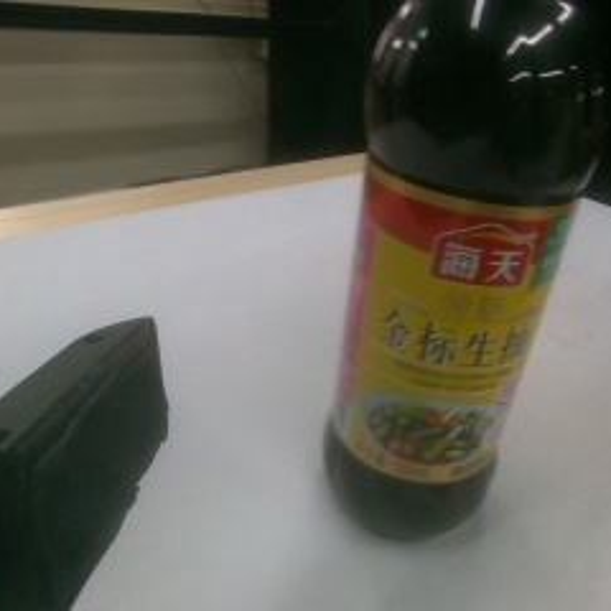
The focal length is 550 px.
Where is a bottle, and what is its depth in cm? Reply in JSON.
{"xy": [482, 90], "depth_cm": 12.1}
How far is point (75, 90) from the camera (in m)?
1.389
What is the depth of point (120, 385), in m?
0.079
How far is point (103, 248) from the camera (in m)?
0.369
